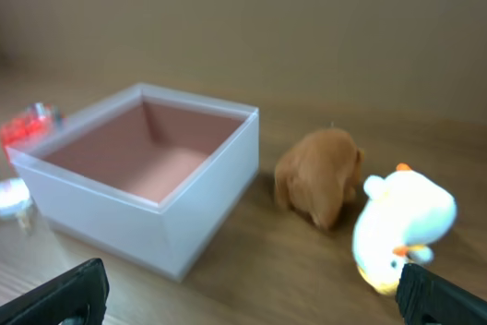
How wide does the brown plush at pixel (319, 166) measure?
3.7 inches
